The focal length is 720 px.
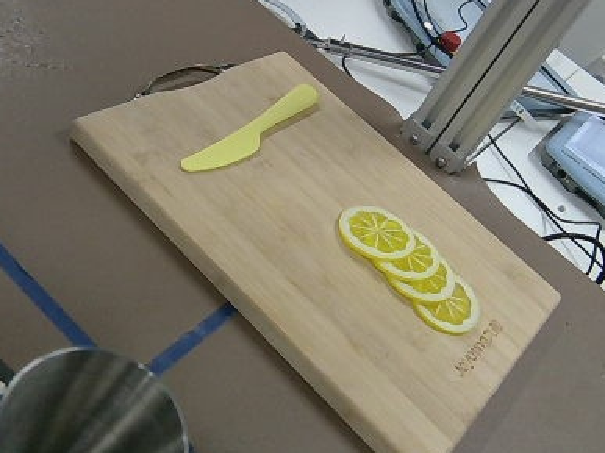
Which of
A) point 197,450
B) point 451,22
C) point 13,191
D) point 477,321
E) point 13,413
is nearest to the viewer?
point 13,413

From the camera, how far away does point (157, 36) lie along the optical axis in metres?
0.63

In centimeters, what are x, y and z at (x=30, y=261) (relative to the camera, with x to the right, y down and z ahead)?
(-16.2, 2.1, 43.4)

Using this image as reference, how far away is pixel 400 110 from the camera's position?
0.92 metres

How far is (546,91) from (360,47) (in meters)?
0.27

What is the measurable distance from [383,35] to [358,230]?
571mm

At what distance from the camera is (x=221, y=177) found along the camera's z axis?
52.1 centimetres

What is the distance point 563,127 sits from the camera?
1001 millimetres

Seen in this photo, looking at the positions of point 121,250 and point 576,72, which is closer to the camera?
point 121,250

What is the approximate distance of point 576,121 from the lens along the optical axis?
3.365ft

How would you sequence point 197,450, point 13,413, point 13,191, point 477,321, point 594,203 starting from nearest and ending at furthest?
point 13,413 < point 197,450 < point 13,191 < point 477,321 < point 594,203

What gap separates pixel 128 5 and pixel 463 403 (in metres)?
0.44

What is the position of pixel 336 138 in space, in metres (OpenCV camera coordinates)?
(0.029, -0.075, 0.608)

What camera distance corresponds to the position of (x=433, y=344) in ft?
1.63

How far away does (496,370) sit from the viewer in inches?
19.86

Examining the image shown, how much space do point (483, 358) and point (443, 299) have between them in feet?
0.16

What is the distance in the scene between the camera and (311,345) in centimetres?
45.5

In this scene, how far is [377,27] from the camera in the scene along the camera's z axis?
40.87 inches

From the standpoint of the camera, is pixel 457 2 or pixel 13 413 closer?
pixel 13 413

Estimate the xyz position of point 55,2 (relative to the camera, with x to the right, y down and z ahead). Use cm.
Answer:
(-20.9, -19.0, 60.6)

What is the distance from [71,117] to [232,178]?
0.12 metres

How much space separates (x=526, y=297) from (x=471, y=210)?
10.0 cm
